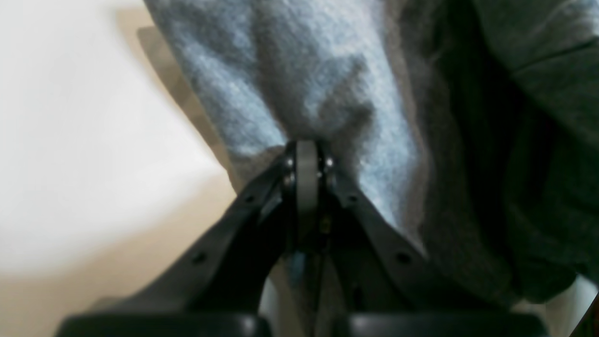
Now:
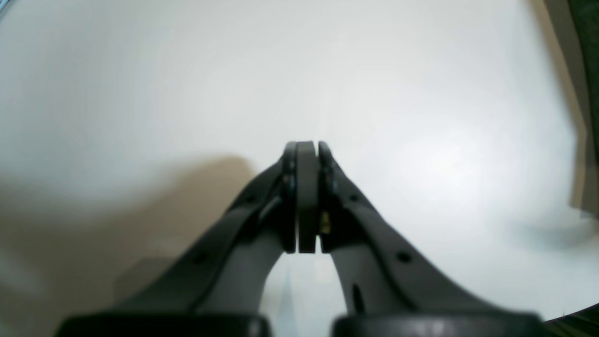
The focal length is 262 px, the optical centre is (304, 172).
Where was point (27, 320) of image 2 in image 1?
out of view
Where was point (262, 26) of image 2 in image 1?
out of view
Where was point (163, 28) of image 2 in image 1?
out of view
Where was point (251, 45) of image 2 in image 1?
out of view
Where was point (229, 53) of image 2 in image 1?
out of view
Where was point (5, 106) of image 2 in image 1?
out of view
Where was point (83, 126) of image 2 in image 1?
out of view
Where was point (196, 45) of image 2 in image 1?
out of view
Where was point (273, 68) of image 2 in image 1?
out of view
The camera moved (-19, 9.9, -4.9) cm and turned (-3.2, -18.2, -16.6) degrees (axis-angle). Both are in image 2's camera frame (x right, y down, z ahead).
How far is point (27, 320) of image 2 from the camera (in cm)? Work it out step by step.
Same point in image 1: out of view, so can't triangulate
Depth ≈ 14.4 cm
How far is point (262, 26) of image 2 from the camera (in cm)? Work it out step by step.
Same point in image 1: out of view, so can't triangulate
Depth ≈ 15.3 cm
